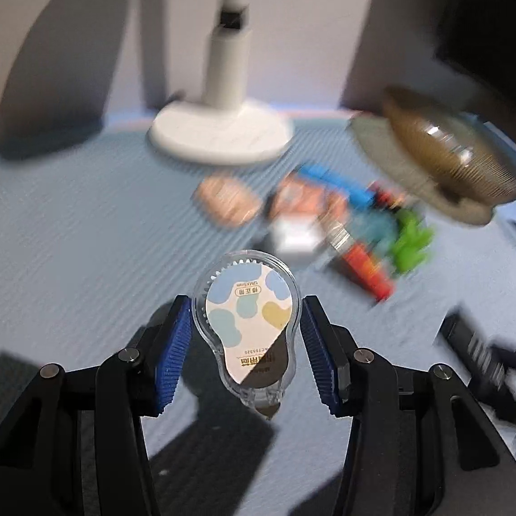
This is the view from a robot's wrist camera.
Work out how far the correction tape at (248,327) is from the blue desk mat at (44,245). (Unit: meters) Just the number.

0.167

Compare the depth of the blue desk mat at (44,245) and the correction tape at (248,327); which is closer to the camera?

correction tape

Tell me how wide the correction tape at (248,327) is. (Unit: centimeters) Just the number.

4.0

